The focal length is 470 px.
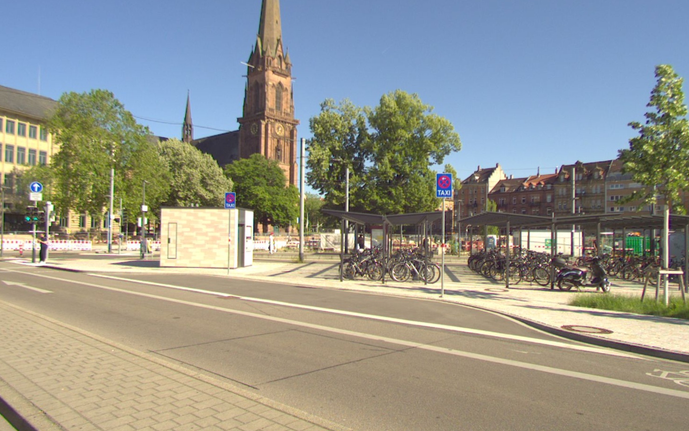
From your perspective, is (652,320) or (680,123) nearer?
(652,320)

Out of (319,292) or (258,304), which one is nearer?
(258,304)

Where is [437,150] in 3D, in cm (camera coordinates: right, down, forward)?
(1179, -799, 5969)

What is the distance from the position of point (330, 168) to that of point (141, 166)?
25.5 m

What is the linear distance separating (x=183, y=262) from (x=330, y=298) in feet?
41.1

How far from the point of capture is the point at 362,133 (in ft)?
227

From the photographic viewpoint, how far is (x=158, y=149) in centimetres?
7297

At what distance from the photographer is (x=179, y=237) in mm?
22473

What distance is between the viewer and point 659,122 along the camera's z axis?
37.9ft

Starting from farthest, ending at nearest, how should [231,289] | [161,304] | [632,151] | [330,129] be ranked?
1. [330,129]
2. [231,289]
3. [632,151]
4. [161,304]

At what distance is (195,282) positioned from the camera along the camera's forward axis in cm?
1663

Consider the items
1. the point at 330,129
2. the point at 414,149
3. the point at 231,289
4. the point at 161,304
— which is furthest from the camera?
the point at 330,129

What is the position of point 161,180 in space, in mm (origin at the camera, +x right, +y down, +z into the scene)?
(-26029, -4775, 67342)

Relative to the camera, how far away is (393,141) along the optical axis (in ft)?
206

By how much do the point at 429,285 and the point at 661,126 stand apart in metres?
8.41

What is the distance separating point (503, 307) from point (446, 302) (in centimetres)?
135

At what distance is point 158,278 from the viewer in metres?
17.9

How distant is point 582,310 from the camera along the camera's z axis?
1078 centimetres

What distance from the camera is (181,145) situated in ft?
245

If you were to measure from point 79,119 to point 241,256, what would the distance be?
5009cm

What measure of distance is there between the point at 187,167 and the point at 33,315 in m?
68.5

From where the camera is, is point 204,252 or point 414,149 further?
point 414,149

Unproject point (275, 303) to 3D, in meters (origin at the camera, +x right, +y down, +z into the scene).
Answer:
(-1.66, 2.05, 11.27)
